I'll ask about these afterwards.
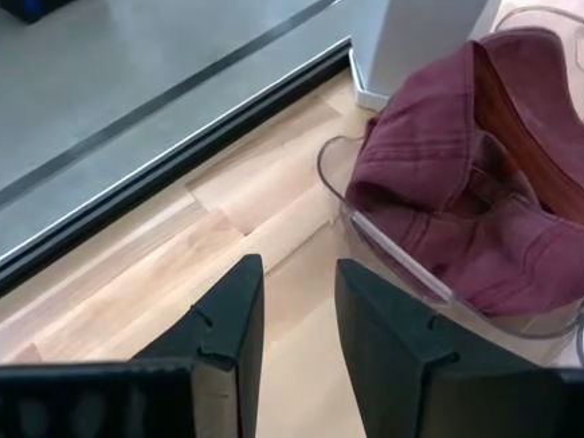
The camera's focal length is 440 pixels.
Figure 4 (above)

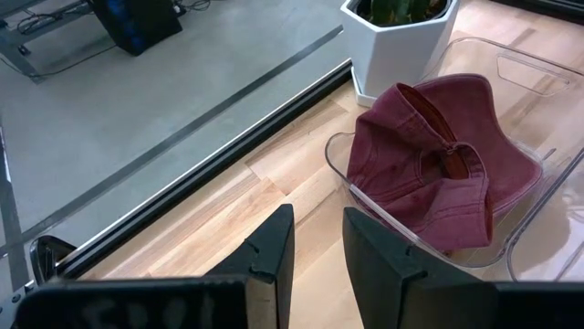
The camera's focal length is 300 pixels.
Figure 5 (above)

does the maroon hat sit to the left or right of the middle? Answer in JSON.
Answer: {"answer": "right"}
